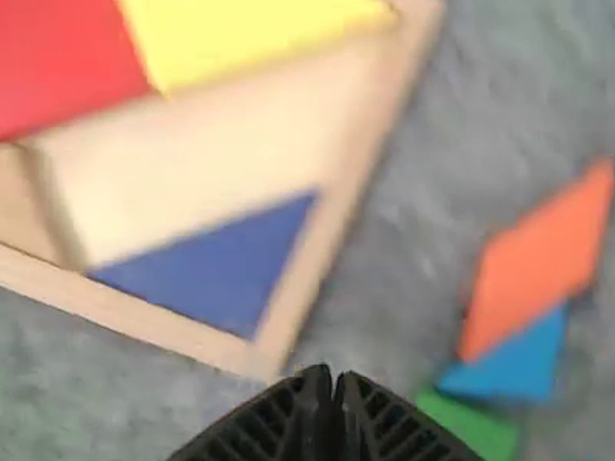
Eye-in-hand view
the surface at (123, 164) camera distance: 20 centimetres.
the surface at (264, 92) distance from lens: 20 centimetres.
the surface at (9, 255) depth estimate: 19 centimetres.
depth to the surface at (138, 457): 20 centimetres.
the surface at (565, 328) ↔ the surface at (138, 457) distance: 13 centimetres.
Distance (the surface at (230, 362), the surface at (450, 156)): 9 centimetres.
